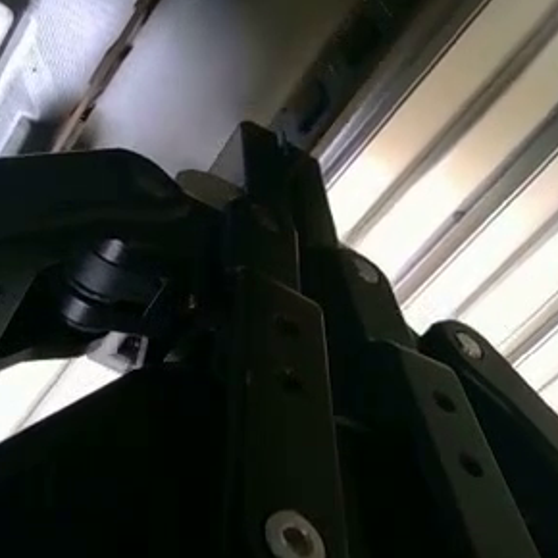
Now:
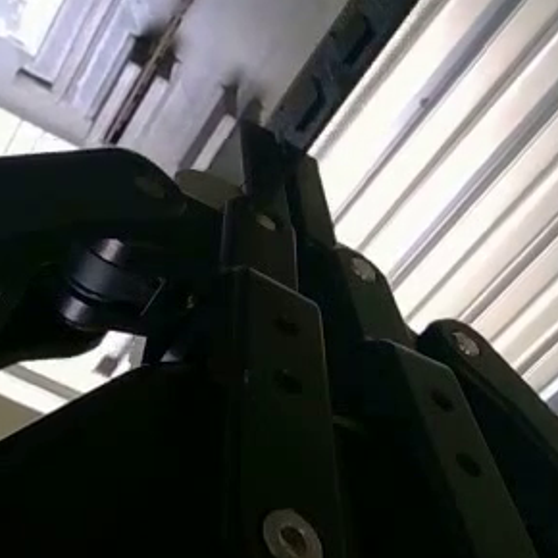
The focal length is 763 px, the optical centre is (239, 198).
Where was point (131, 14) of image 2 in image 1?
[24, 87]
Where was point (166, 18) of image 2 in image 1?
[76, 97]
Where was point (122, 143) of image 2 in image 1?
hidden
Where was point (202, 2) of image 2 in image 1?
[128, 79]
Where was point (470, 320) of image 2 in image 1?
hidden
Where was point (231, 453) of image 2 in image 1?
on the gripper
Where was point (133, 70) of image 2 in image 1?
hidden
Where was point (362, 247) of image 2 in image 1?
hidden
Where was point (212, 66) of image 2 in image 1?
hidden
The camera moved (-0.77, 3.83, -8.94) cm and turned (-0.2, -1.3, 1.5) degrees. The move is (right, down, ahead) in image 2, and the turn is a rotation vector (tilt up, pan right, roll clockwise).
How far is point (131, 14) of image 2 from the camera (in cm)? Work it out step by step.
In image 1: (24, 87)
Lens distortion: small
Corrected for the turn = (24, 87) rotated by (0.2, 1.3, -1.5) degrees = (40, 90)
Shift in x = 40 - 131 = -91 px
Pixels from centre = 40 - 239 = -199 px
Depth = (focal length * move right - pixels from centre * move ahead) / shift = (763 * (-0.77) - (-199) * (-8.94)) / (-91) = (-587.51 - 1779.06) / (-91) = -2366.57 / (-91) = 26.0 cm
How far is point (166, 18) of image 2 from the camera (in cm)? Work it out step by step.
In image 1: (76, 97)
Lens distortion: small
Corrected for the turn = (76, 97) rotated by (0.2, 1.3, -1.5) degrees = (91, 99)
Shift in y = 99 - 18 = 81 px
Pixels from centre = 99 - 198 = -99 px
Depth = (focal length * move down - pixels from centre * move ahead) / shift = (763 * 3.83 - (-99) * (-8.94)) / 81 = (2922.29 - 885.06) / 81 = 2037.23 / 81 = 25.2 cm
